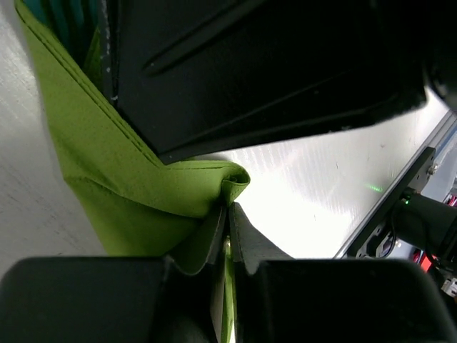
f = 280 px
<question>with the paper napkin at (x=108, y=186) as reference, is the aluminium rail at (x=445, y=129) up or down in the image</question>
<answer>up</answer>
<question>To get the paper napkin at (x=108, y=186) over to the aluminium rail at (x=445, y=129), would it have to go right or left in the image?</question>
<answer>right</answer>
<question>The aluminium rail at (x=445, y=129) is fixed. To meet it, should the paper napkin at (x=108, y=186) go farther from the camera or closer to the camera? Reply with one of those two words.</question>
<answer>farther</answer>
